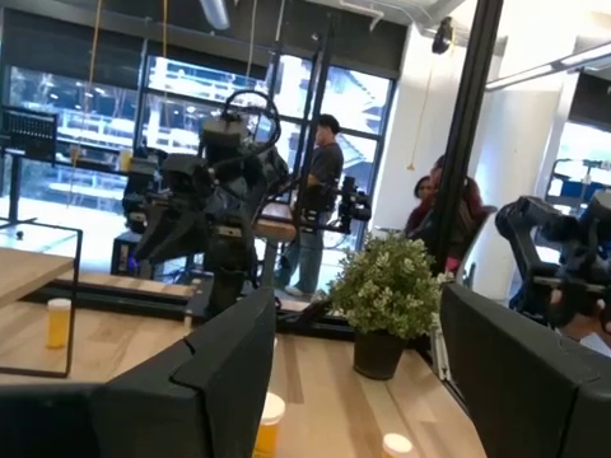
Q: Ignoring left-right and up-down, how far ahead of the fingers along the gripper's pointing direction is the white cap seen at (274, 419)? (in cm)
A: 20.1 cm or so.
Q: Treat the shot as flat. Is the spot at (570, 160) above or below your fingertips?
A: The spot at (570, 160) appears above the fingertips in the shot.
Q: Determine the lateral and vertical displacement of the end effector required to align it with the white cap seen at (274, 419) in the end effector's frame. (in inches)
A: It's 2.1 in left and 9.3 in down.
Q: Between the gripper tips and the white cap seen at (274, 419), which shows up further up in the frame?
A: In the frame, the gripper tips appear further up.
